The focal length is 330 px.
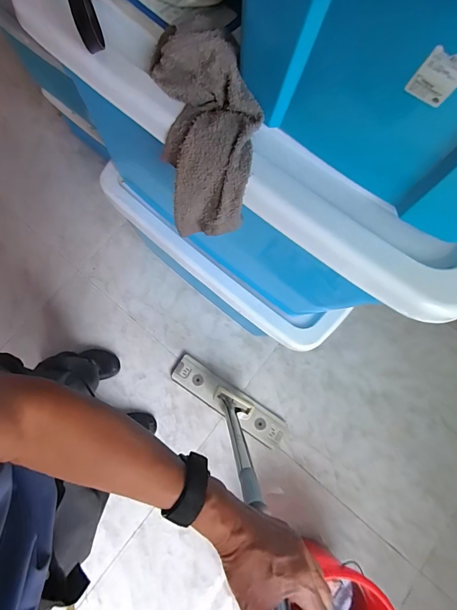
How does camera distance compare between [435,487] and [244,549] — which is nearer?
[244,549]

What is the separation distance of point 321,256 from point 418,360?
3.994 feet

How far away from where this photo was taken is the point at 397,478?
128.2 cm

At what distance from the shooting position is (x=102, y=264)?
127.7 cm

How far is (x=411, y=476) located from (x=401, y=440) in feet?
0.36

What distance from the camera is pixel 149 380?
1.23 m

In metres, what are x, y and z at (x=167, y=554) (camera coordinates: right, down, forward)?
(-0.220, 0.821, 1.154)

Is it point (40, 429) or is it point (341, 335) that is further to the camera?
point (341, 335)

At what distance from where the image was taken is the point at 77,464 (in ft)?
0.96

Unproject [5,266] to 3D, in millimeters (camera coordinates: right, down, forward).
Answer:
(-935, -165, 1242)

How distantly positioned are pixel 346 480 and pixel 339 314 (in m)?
0.68

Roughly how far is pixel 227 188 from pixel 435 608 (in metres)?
1.54

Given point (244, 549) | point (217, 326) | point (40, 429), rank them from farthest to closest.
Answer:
1. point (217, 326)
2. point (244, 549)
3. point (40, 429)

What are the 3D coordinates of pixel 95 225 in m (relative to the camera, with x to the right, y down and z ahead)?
(-0.567, -0.341, 1.289)

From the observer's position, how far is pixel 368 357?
4.587 feet

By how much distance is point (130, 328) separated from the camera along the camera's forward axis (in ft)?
4.13

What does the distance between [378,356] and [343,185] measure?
114.2 cm

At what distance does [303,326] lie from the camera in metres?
0.86

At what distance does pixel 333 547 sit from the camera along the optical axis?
1231mm

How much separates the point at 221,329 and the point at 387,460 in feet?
2.40

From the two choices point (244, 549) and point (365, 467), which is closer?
point (244, 549)

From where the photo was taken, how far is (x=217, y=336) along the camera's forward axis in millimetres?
1305

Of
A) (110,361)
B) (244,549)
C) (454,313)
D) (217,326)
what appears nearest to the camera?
(244,549)
